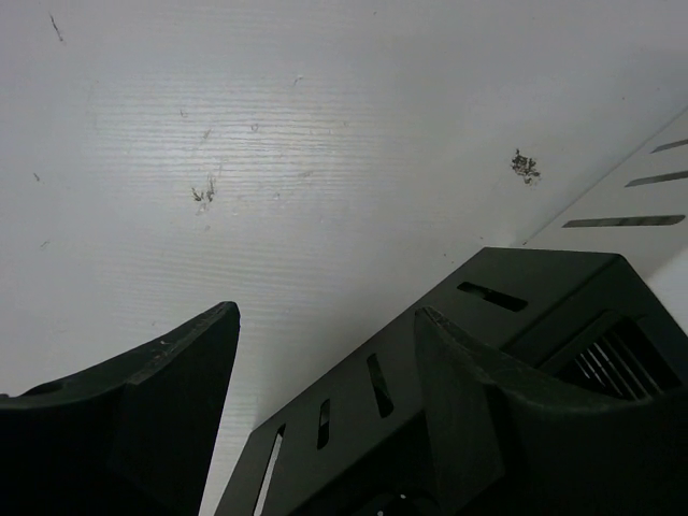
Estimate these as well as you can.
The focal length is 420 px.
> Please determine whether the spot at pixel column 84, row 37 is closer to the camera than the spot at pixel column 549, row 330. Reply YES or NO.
NO
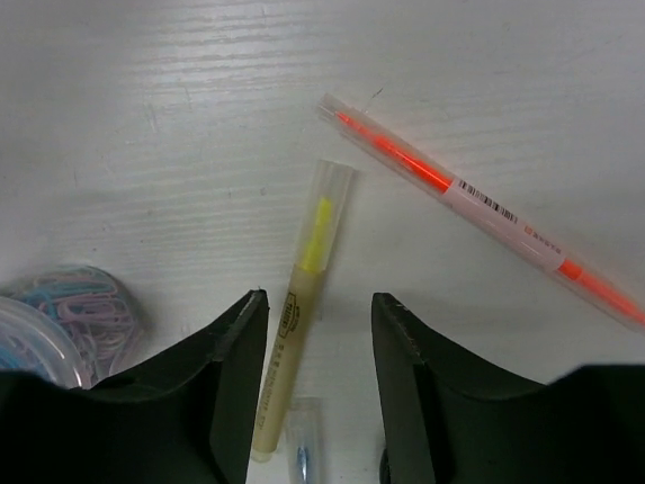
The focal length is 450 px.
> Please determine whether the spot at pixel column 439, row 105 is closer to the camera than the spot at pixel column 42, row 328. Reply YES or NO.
NO
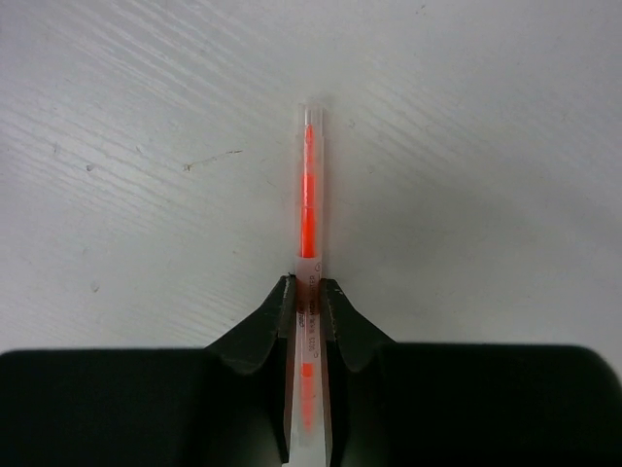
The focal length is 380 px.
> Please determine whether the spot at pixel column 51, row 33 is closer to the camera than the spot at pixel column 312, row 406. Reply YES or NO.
YES
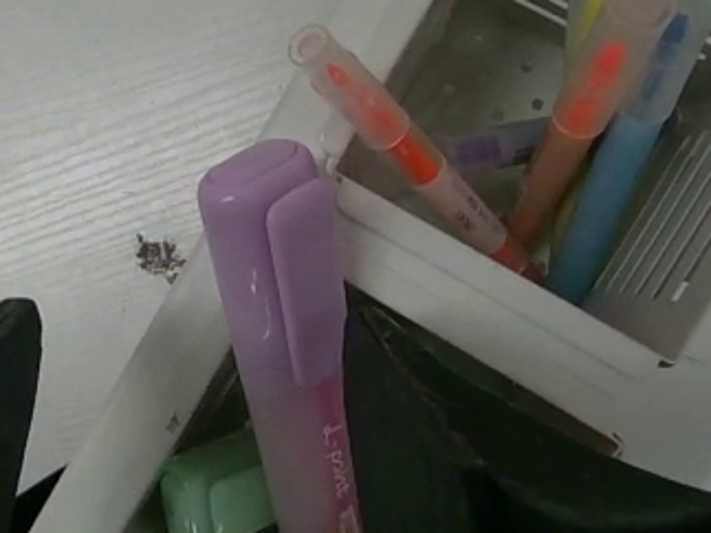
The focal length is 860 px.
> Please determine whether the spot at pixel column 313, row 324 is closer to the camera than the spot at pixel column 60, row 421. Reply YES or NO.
YES
